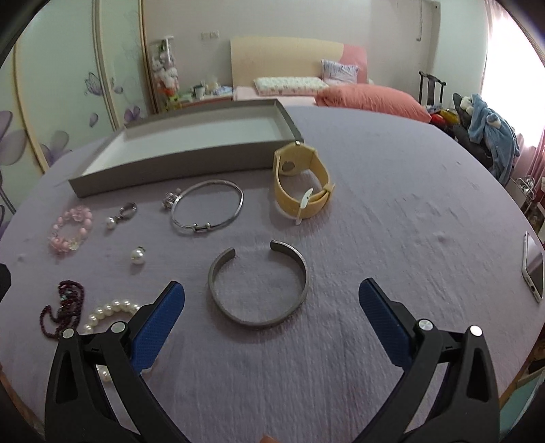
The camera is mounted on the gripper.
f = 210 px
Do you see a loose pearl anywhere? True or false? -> true
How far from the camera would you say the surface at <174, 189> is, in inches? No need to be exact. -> 8
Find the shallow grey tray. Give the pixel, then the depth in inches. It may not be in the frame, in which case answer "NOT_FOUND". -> <176, 166>, 8 in
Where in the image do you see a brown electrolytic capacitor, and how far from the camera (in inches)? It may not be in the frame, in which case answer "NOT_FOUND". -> NOT_FOUND
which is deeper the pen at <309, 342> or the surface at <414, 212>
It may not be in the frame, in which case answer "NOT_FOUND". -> NOT_FOUND
